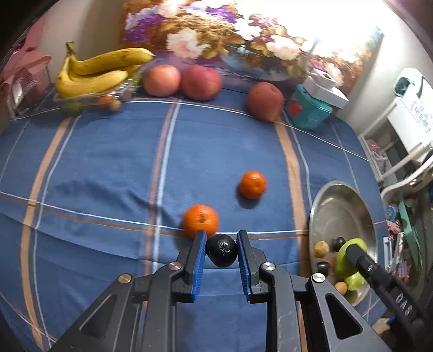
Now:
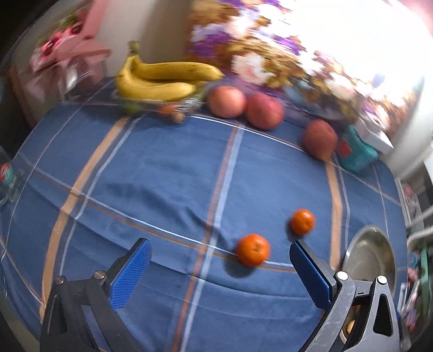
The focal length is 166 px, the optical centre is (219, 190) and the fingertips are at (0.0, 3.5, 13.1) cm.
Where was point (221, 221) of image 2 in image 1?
[163, 198]
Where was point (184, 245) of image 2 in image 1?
[132, 230]
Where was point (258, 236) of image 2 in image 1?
[203, 206]
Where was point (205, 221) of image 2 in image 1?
[148, 201]
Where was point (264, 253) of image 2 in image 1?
[211, 223]
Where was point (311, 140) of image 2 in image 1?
[254, 102]
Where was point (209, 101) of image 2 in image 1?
[144, 84]
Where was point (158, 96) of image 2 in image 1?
[94, 89]
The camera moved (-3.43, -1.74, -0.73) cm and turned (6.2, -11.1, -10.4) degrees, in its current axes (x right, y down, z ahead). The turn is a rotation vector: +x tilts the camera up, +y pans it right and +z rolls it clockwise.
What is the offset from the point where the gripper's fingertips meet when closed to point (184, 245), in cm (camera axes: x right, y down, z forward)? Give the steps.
Same point in image 1: (132, 230)
Lens distortion: too large to triangulate
Depth by eye ≈ 19.1 cm
Right of the camera ≈ -4.2 cm
Down from the camera ≈ 6.7 cm
From the fingertips = (right, down, depth) - fingertips = (-4.2, 6.7, 19.1) - (0.0, 3.5, 13.1) = (-4.2, 3.2, 6.0) cm
Would the fingertips close on that exact spot? no
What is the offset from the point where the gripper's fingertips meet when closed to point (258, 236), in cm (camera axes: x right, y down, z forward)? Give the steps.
Same point in image 1: (203, 206)
Lens distortion: too large to triangulate
Depth by eye ≈ 18.5 cm
Right of the camera ≈ 4.6 cm
Down from the camera ≈ 5.3 cm
From the fingertips = (right, down, depth) - fingertips = (4.6, 5.3, 18.5) - (0.0, 3.5, 13.1) = (4.6, 1.8, 5.4) cm
Would the fingertips close on that exact spot? no
